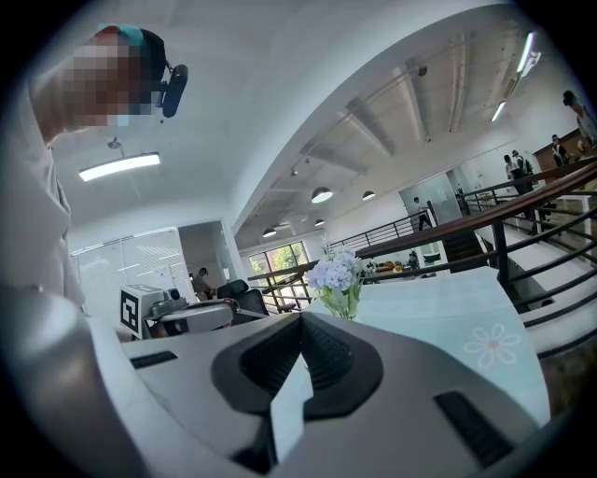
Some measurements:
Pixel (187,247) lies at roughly 12 feet from the camera.
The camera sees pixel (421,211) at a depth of 14 feet.
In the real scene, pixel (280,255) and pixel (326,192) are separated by 11 feet, point to point.
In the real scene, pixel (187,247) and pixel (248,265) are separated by 7 feet, point to point.
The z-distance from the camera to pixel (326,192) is 10 feet.
